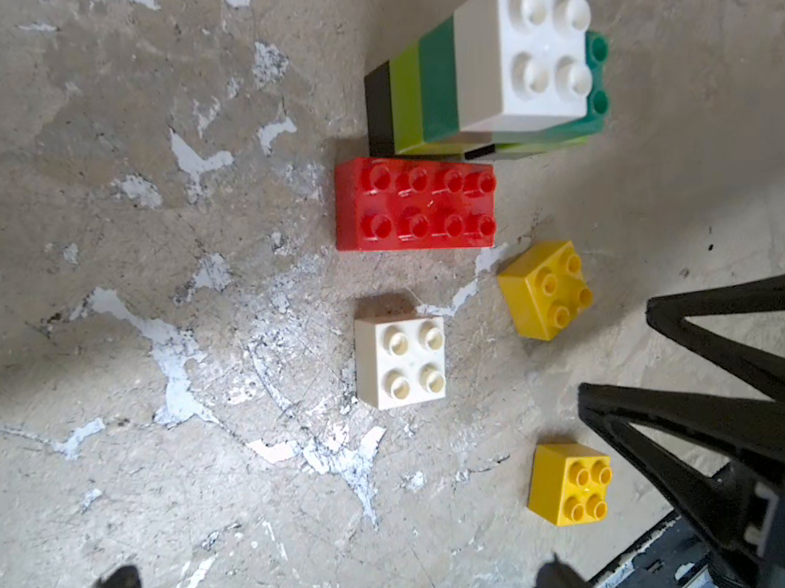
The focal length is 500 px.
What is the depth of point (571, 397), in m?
0.265
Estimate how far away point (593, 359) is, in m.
0.269
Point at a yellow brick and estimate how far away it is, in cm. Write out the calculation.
Location: (571, 467)
Edges: (532, 479), (605, 490)
Size in the image = sqrt((605 - 532)**2 + (490 - 479)**2) = 74 px
Actual size ~ 3.7 cm
Distance = focal length * actual size / size in the image = 500 * 3.7 / 74 = 25.0 cm
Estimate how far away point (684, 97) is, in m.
0.284
